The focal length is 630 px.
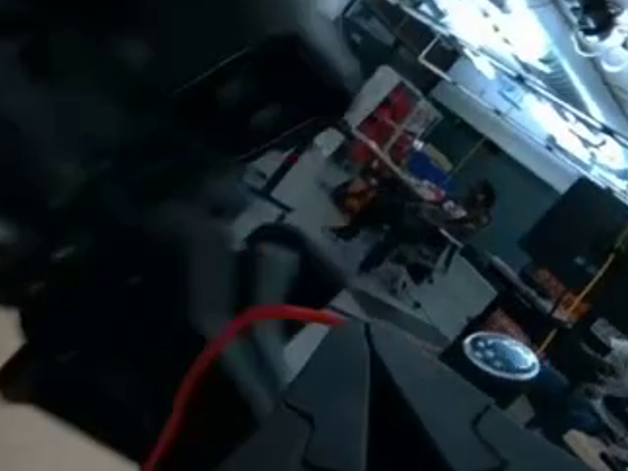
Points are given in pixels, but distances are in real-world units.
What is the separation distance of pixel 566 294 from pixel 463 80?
3042 mm

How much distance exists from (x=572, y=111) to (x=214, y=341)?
5354 millimetres

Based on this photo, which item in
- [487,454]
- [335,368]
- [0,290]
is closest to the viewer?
[487,454]

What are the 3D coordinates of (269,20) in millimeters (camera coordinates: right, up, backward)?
(-11, 54, -158)

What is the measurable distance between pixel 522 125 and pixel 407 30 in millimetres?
1235

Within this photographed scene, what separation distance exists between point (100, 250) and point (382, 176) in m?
5.082

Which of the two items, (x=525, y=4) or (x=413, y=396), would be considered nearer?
(x=413, y=396)

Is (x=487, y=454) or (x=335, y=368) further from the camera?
(x=335, y=368)

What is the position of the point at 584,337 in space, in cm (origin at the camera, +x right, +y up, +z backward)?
(104.9, -39.8, -247.1)

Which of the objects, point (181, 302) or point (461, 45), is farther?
point (461, 45)

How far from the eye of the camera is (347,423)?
0.068 m

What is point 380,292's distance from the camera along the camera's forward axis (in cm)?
491.9

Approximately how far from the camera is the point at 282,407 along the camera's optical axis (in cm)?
6.9

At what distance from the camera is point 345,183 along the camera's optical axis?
5.208 meters

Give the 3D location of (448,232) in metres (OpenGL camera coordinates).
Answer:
(1.039, 0.022, -4.948)

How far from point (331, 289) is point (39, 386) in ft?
0.391

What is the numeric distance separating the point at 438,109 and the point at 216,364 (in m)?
5.247

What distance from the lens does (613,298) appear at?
242.7 centimetres

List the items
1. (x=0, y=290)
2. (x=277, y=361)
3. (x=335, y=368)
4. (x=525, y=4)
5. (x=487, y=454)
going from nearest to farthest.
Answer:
(x=487, y=454) < (x=335, y=368) < (x=0, y=290) < (x=277, y=361) < (x=525, y=4)

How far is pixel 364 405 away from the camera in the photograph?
0.240 feet

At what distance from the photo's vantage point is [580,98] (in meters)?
4.976

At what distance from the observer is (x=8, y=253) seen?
0.416ft

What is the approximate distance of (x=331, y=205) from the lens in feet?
17.003
